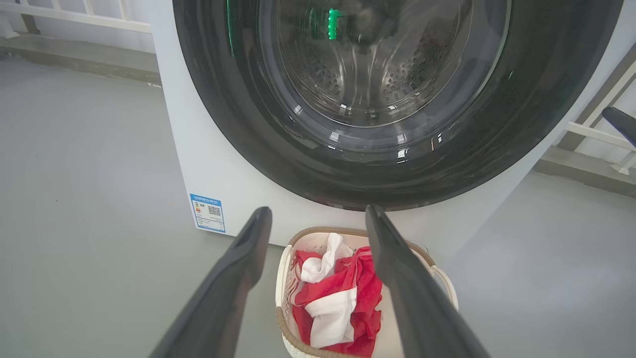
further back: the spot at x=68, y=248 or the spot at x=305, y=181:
The spot at x=68, y=248.
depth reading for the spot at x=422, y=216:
0.450 m.
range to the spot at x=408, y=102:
0.359 m.
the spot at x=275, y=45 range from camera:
0.322 m.
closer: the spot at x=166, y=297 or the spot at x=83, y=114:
The spot at x=166, y=297.
